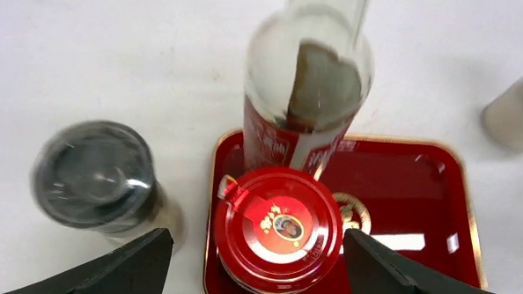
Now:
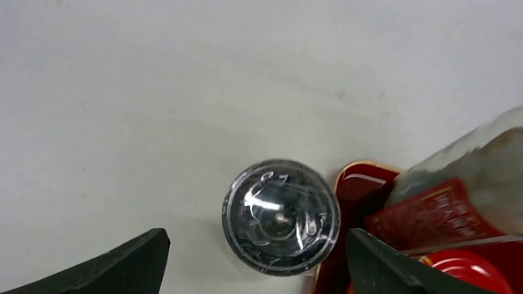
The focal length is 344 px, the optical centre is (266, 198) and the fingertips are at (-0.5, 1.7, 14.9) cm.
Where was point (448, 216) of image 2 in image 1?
[274, 148]
